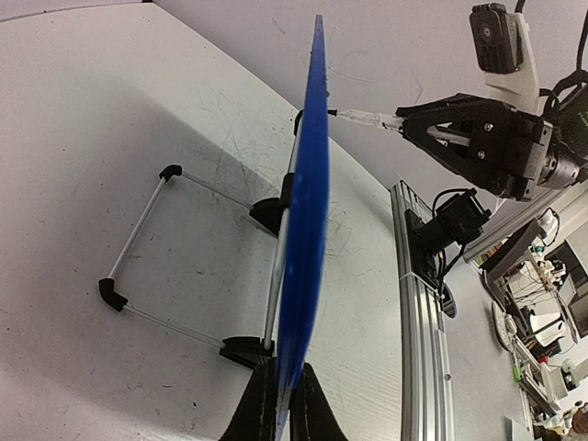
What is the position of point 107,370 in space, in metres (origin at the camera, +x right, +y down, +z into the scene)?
(-0.115, 0.100, 0.162)

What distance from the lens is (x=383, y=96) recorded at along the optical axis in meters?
0.60

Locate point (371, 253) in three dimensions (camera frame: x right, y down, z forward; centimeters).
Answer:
(13.4, 6.0, 47.5)

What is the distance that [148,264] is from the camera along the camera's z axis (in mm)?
231

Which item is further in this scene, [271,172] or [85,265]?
[271,172]

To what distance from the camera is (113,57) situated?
0.36 metres

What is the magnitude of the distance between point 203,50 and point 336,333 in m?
0.55

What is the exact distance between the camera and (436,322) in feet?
1.47

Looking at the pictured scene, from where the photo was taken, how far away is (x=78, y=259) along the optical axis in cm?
19.3

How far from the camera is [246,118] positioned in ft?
1.58

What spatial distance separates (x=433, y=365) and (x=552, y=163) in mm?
309

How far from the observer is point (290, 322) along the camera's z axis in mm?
60

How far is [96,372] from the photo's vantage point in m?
0.16

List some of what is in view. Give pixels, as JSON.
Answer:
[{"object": "wire stand", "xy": [138, 230]}]

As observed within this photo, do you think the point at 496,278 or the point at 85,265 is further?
the point at 496,278

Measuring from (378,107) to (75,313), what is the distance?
2.072 ft

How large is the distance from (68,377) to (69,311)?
0.04 meters

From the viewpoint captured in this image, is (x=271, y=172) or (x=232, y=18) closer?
(x=271, y=172)
